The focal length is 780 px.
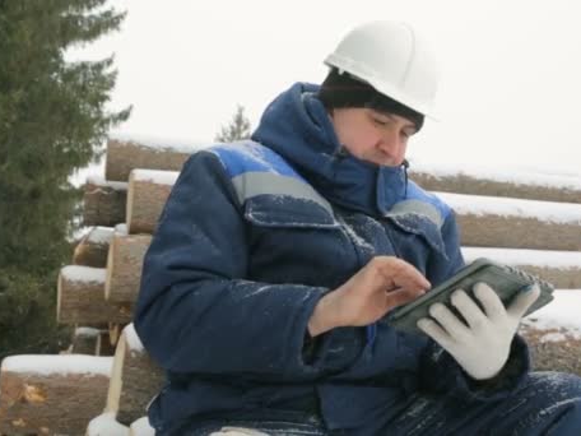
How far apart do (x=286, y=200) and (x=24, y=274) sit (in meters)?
9.38

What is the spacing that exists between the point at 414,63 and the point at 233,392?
3.32 feet

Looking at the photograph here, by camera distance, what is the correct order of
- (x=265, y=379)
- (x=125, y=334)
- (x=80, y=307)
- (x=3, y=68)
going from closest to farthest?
(x=265, y=379) → (x=125, y=334) → (x=80, y=307) → (x=3, y=68)

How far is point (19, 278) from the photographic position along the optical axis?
10.4 metres

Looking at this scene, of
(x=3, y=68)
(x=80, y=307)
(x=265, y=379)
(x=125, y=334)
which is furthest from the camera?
(x=3, y=68)

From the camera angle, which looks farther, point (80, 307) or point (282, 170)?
point (80, 307)

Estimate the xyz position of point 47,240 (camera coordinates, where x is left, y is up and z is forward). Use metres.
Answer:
(3.60, -0.33, 11.64)

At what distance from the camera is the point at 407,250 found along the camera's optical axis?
217 centimetres

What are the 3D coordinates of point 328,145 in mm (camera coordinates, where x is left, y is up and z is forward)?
(-100, 192, 2068)

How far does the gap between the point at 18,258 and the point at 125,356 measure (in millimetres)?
9561

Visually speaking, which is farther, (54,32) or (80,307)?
(54,32)

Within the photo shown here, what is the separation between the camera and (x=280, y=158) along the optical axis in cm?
211

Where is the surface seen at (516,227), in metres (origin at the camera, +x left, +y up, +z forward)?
(-1.31, -0.06, 4.47)

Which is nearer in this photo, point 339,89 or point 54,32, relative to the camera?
point 339,89

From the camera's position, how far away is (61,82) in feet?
41.0

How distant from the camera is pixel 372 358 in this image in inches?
78.5

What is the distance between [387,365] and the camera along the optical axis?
6.70 feet

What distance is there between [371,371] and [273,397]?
0.29 metres

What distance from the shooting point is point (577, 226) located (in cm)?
462

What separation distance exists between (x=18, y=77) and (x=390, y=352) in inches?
398

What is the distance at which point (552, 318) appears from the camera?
266 cm

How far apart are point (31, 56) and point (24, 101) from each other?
0.72 m

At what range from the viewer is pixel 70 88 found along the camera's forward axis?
39.9 ft
